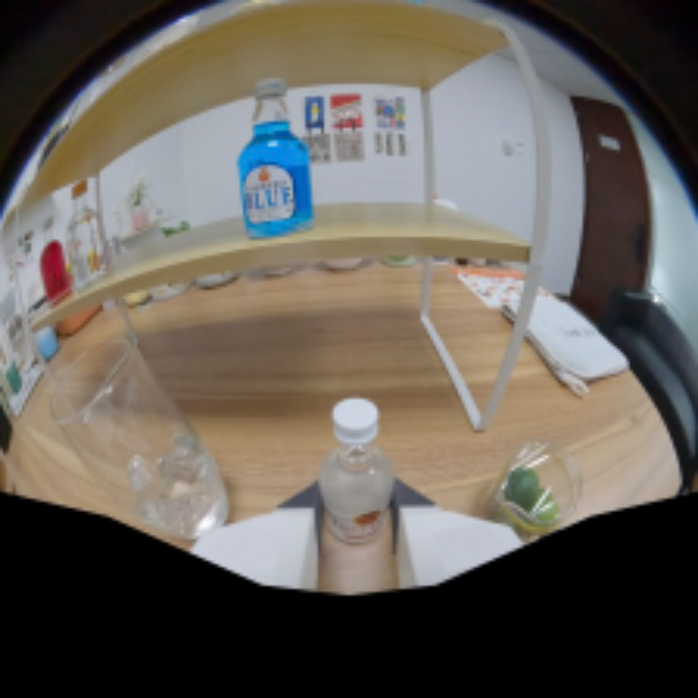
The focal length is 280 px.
Q1. Say the depth of the spot at (x=369, y=185). Answer in meters. Just the number.
A1. 1.618

Q2. How much further away from here is the spot at (x=275, y=381) than the spot at (x=179, y=518) (meters)? Just the number.
A2. 0.174

Q3. Does the spot at (x=450, y=169) lie farther from the camera than the spot at (x=475, y=515)?
A3. yes

Q4. Guess how far the spot at (x=403, y=316) is from the lens. Answer in meters. Just the number.
A4. 0.379

Q5. Does the spot at (x=428, y=241) lie beyond 0.06 meters of the camera?
A5. yes

